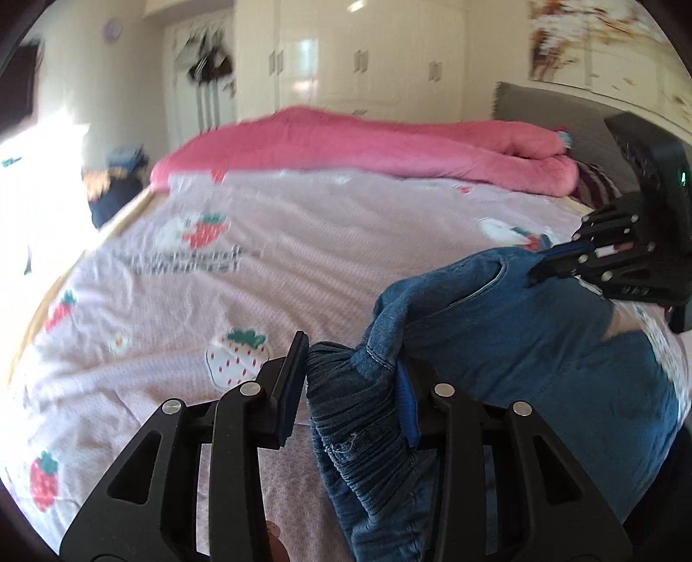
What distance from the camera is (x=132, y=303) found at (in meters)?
0.249

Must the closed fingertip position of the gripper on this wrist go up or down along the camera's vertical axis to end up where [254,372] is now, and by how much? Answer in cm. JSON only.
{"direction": "down", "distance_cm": 4.6}

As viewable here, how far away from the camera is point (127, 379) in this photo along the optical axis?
0.170m

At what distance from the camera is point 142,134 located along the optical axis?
1.788 m

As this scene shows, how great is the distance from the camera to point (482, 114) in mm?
2403

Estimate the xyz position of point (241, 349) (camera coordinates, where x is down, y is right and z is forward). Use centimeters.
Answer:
(6.6, -9.4, 22.0)

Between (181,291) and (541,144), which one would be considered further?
(541,144)

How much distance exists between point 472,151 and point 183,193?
79.1 centimetres

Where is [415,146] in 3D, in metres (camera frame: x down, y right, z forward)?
(-0.339, 0.184, 0.622)

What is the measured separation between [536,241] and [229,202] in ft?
2.013

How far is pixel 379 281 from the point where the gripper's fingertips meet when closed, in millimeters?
187

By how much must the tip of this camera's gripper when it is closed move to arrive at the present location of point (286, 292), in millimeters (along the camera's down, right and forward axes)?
(-16, -64, 158)

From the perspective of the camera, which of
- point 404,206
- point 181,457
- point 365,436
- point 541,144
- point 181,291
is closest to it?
point 181,457

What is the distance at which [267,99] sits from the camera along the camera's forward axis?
6.658 ft

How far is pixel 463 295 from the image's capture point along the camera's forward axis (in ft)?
0.423

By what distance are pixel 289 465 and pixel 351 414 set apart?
0.324 ft

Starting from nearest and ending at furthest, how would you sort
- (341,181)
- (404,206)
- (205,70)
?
(404,206) < (341,181) < (205,70)

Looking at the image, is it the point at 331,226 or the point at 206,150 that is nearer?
the point at 331,226

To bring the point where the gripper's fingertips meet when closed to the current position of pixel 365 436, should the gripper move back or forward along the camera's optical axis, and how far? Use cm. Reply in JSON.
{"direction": "back", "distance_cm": 3.9}

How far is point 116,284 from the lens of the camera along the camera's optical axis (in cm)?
27.1

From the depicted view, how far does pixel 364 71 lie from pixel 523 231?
8.037ft

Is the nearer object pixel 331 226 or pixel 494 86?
pixel 331 226

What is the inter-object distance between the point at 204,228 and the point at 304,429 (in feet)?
1.244

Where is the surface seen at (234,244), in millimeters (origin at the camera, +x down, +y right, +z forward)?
(-46, -164, 367)

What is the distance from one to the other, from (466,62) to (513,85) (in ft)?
3.141

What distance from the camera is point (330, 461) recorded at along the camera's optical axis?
89mm

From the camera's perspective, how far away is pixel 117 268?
0.302 metres
